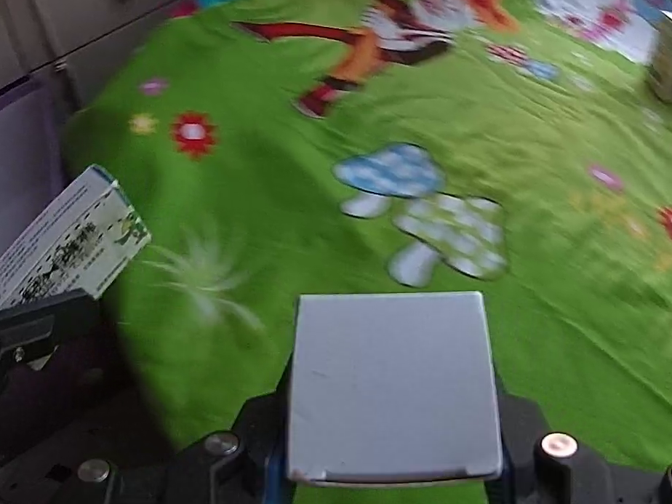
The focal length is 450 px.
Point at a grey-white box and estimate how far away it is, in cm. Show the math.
Position in the image: (391, 385)
Endpoints: (289, 391), (495, 387)
Span in pixels = √((495 - 289)² + (391 - 387)²) = 206 px
Physical span ≈ 4.0 cm
Distance from the camera = focal length × physical span / span in pixels = 450 × 4.0 / 206 = 8.7 cm
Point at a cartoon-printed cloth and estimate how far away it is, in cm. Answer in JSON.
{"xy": [436, 113], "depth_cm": 27.7}
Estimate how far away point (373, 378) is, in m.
0.083
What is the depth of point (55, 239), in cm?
11.8
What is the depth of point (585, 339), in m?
0.178
